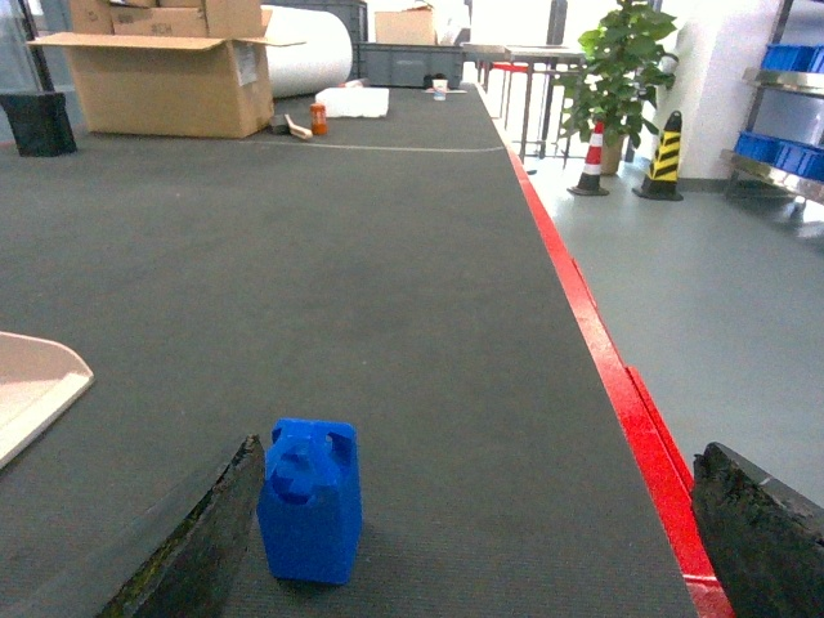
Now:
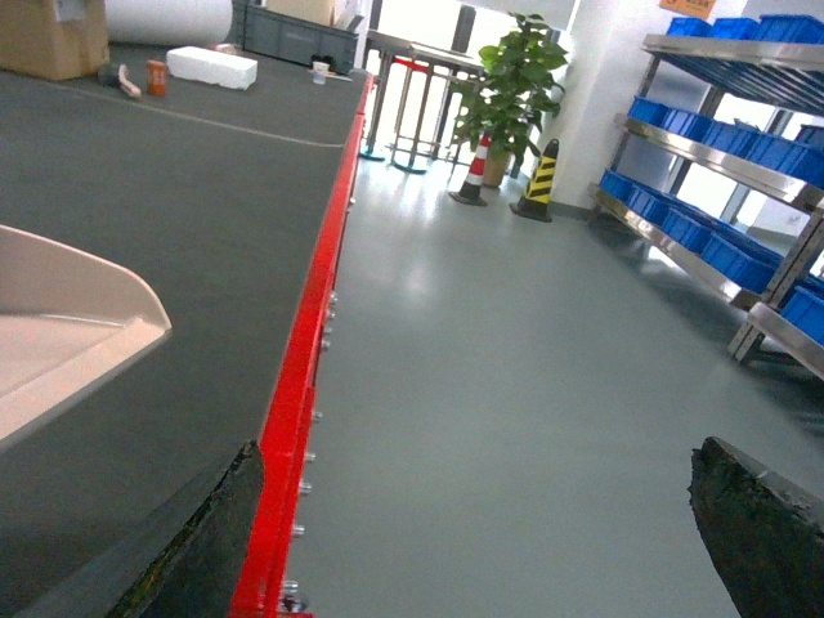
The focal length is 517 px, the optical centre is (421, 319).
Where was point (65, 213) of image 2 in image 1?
[313, 238]
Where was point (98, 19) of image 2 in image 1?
[265, 79]
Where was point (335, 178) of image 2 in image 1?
[514, 176]
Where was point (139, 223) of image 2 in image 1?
[375, 238]
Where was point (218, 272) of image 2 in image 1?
[465, 270]
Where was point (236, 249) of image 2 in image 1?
[466, 249]
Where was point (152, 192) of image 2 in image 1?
[369, 212]
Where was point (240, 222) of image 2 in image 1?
[455, 225]
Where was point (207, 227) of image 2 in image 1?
[431, 233]
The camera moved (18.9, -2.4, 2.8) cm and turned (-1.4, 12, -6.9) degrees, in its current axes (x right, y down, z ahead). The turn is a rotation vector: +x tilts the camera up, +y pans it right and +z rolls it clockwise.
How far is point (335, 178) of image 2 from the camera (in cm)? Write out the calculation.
Match in image 1: (514, 176)
Lens distortion: small
Without the rotation = (514, 176) rotated by (1.4, -12, 6.9) degrees = (422, 171)
Shift in x = 422 - 335 = 87 px
Pixels from centre = 422 - 421 = 1 px
Depth = (focal length * move right - pixels from centre * move ahead) / shift = (517 * 18.9 - 1 * 2.8) / 87 = (9771.3 - 2.8) / 87 = 9768.5 / 87 = 112.3 cm
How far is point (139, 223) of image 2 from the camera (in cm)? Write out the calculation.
Match in image 1: (375, 238)
Lens distortion: small
Without the rotation = (375, 238) rotated by (1.4, -12, 6.9) degrees = (273, 210)
Shift in x = 273 - 139 = 134 px
Pixels from centre = 273 - 421 = -148 px
Depth = (focal length * move right - pixels from centre * move ahead) / shift = (517 * 18.9 - (-148) * 2.8) / 134 = (9771.3 - (-414.4)) / 134 = 10185.7 / 134 = 76.0 cm
